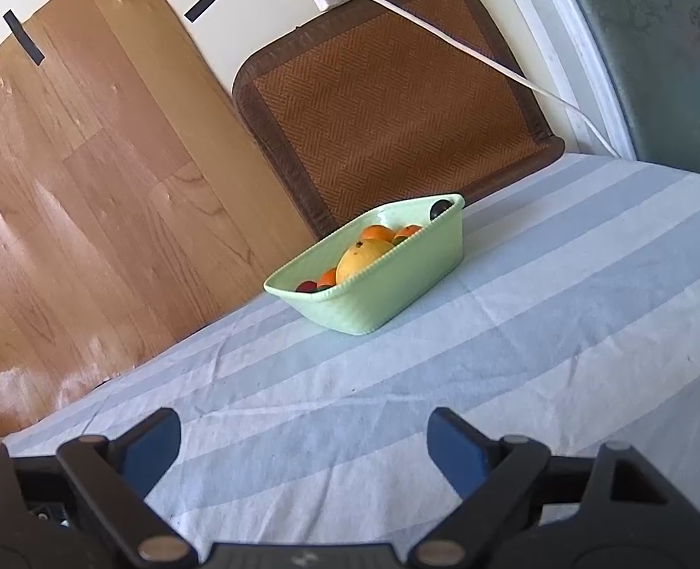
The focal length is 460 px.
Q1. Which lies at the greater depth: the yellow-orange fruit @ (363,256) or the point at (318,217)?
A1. the point at (318,217)

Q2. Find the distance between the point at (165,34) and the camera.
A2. 55.7 cm

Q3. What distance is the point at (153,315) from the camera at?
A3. 69.2 cm

